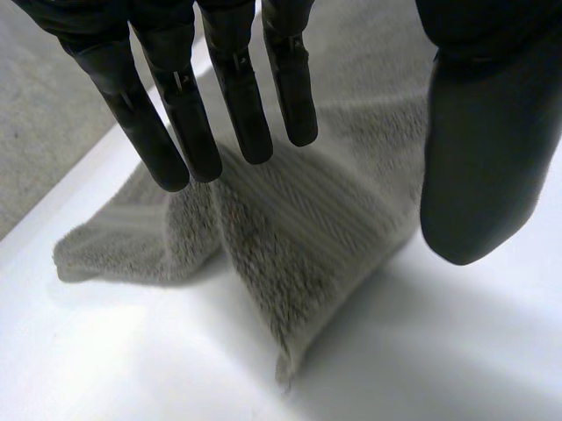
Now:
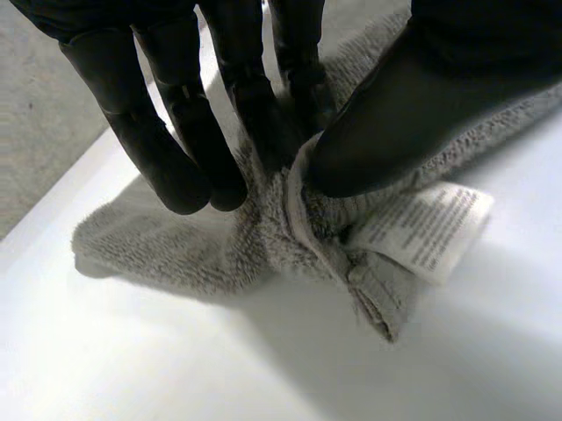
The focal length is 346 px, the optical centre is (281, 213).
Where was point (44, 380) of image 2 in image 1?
[23, 363]
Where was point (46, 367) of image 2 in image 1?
[25, 354]
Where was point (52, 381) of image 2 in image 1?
[30, 364]
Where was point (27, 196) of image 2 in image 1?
[12, 216]
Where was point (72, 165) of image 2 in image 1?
[53, 187]
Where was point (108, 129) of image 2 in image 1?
[86, 154]
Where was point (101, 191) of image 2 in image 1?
[76, 212]
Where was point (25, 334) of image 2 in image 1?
[8, 332]
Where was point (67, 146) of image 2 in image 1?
[48, 170]
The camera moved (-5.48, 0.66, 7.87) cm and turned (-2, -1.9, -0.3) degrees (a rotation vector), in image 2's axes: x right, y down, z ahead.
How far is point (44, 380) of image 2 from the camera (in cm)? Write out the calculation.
Same point in image 1: (23, 363)
Lens distortion: small
Without the rotation = (23, 363) rotated by (2, 1.9, 0.3) degrees = (43, 344)
Disparity in y = 344 - 380 = -36 px
Pixels from centre = 344 - 213 = 131 px
Depth = (focal length · move down - pixels from centre · move ahead) / disparity = (346 · 0.66 - 131 · 7.87) / (-36) = (228.36 - 1030.97) / (-36) = -802.61 / (-36) = 22.3 cm
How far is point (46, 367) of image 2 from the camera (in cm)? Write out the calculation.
Same point in image 1: (25, 354)
Lens distortion: small
Without the rotation = (25, 354) rotated by (2, 1.9, 0.3) degrees = (45, 336)
Disparity in y = 336 - 367 = -31 px
Pixels from centre = 336 - 213 = 123 px
Depth = (focal length · move down - pixels from centre · move ahead) / disparity = (346 · 0.66 - 123 · 7.87) / (-31) = (228.36 - 968.01) / (-31) = -739.65 / (-31) = 23.9 cm
